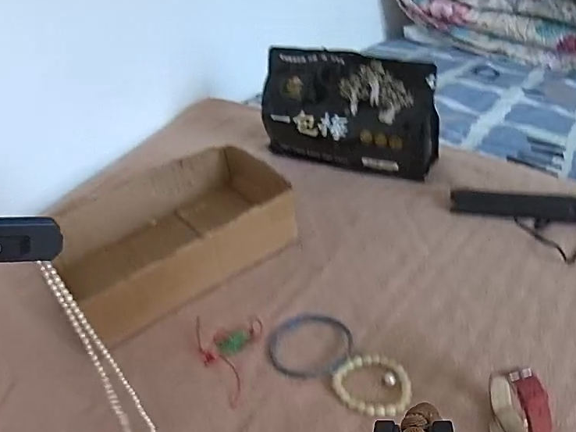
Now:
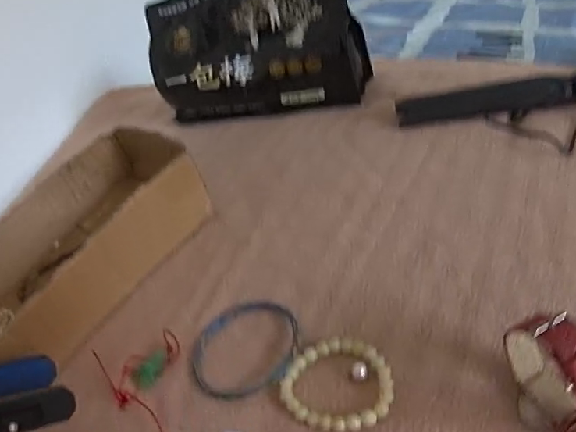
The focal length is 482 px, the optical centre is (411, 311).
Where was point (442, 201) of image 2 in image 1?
[469, 278]
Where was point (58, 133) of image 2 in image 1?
[158, 120]
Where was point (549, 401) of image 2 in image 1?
[509, 426]
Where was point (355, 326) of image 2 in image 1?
[392, 350]
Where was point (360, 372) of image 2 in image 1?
[391, 380]
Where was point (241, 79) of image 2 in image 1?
[335, 135]
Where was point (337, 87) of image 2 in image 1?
[409, 165]
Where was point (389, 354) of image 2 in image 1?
[411, 373]
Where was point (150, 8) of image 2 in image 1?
[273, 50]
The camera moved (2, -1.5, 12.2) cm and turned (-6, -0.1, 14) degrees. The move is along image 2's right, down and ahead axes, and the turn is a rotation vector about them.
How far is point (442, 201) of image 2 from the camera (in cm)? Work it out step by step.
Match in image 1: (469, 278)
Lens distortion: small
Without the rotation = (469, 278) rotated by (6, 0.1, -14) degrees = (455, 214)
Shift in x = 455 - 442 = 13 px
Pixels from centre = 455 - 411 = 44 px
Depth = (focal length · move right - pixels from centre · move ahead) / shift = (482 · 2 - 44 · 12.2) / 13 = (964 - 536.8) / 13 = 427.2 / 13 = 32.9 cm
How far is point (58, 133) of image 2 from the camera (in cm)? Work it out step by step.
Match in image 1: (158, 120)
Lens distortion: too large to triangulate
Depth by eye ≈ 52.9 cm
